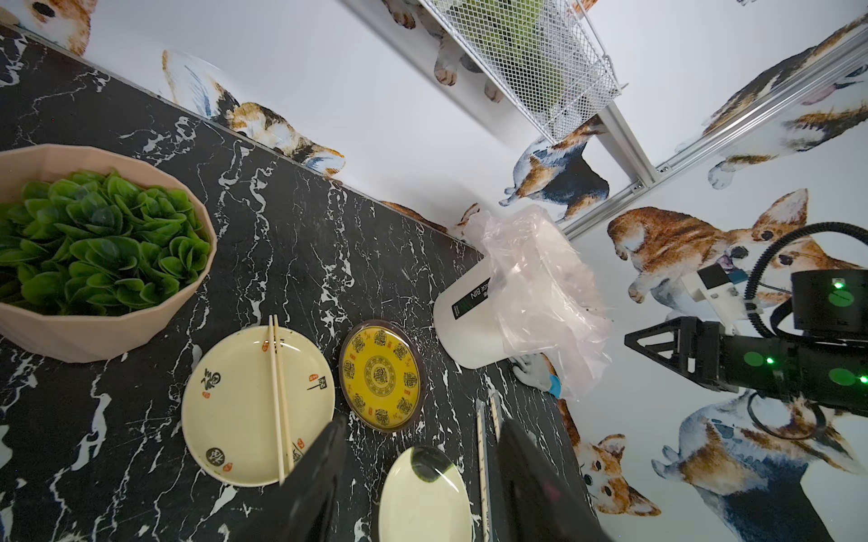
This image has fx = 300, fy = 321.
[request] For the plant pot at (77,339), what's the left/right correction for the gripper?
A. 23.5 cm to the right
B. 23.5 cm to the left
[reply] B. 23.5 cm to the left
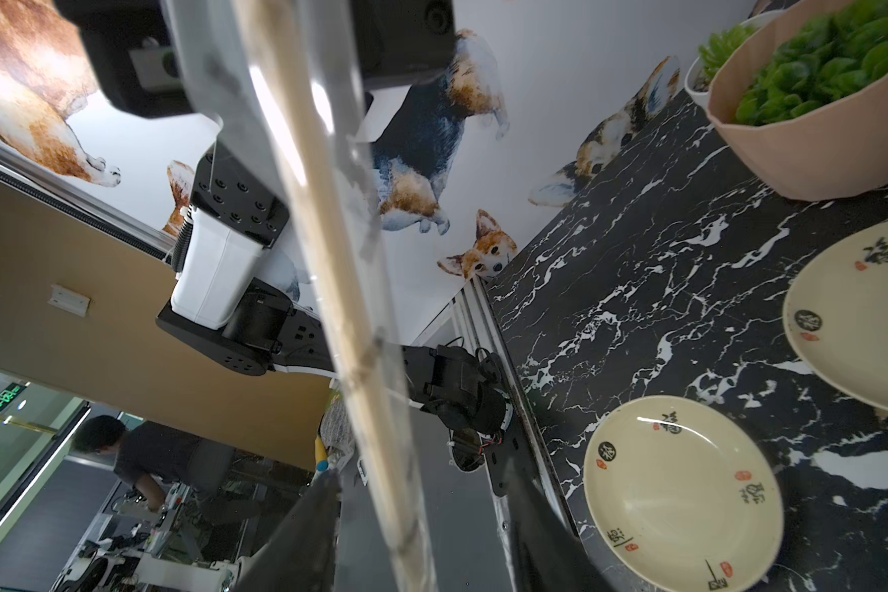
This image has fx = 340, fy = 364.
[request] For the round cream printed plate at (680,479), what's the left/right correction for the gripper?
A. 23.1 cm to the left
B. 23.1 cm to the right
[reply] B. 23.1 cm to the right
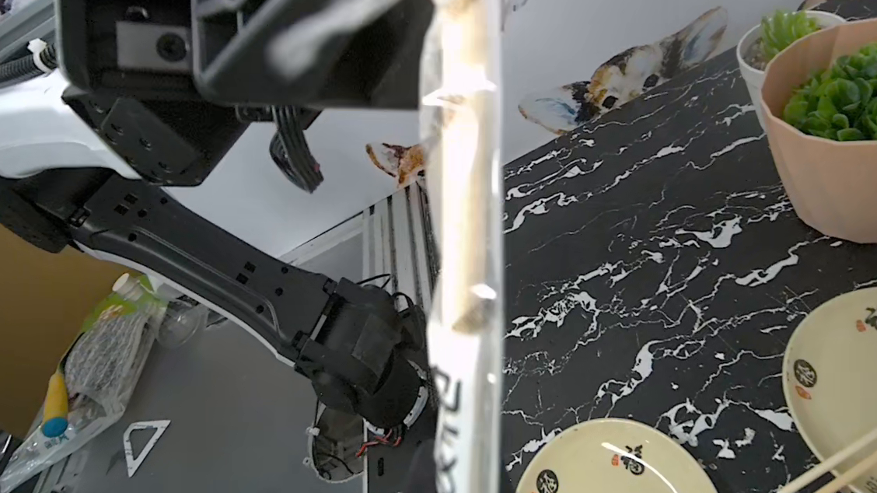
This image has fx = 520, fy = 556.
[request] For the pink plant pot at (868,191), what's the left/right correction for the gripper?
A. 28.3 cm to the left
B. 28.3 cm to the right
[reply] B. 28.3 cm to the right
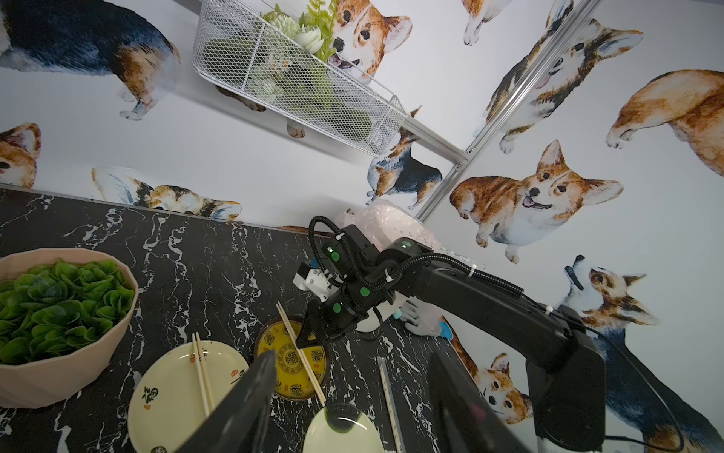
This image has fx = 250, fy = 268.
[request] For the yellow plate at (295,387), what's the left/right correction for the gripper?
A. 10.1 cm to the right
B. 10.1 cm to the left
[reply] B. 10.1 cm to the left
